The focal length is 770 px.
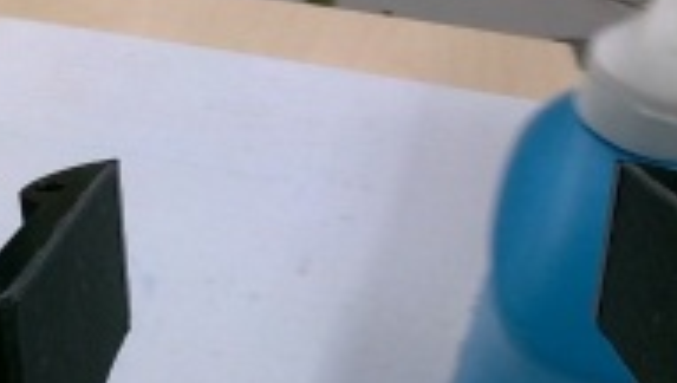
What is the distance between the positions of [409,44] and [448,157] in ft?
0.459

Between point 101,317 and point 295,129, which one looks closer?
point 101,317

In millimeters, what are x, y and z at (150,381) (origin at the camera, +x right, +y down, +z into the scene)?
(-76, 77, 306)

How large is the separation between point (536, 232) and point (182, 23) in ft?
1.412

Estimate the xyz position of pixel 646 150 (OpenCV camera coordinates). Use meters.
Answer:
(0.064, -0.008, 0.163)

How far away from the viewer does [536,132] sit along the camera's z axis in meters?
0.182

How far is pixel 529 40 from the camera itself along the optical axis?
0.562 m

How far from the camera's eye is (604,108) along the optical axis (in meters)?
0.165

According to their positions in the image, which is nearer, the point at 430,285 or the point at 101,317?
the point at 101,317

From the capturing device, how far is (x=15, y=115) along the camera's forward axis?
43.7cm

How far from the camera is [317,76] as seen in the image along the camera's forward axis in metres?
0.489

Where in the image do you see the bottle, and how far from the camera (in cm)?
(536, 377), 17.2 cm

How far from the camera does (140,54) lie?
49.5cm

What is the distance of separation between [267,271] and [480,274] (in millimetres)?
101

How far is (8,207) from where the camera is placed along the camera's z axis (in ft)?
1.232

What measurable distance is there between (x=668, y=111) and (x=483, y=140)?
0.966 feet

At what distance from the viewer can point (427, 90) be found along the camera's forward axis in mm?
487

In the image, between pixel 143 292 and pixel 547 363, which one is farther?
pixel 143 292
